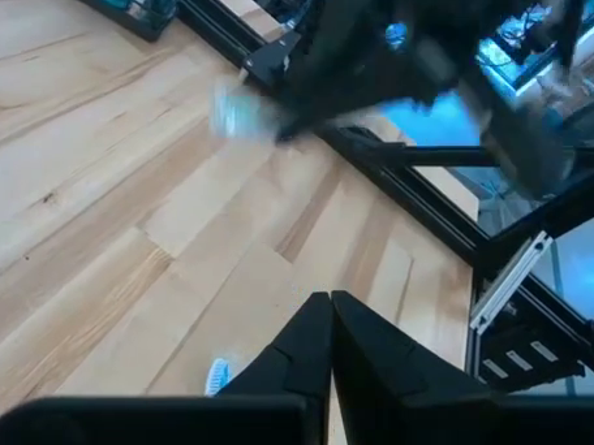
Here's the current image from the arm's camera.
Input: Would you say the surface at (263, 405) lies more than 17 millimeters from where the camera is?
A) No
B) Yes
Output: B)
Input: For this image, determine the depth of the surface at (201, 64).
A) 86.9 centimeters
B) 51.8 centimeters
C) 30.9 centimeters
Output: B)
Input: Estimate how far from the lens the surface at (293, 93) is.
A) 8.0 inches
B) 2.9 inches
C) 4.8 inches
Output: A)
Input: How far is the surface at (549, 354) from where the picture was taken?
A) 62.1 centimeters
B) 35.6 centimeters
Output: A)
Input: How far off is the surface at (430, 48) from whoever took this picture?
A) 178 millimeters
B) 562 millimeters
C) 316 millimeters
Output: A)
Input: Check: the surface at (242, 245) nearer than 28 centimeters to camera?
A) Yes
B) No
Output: B)
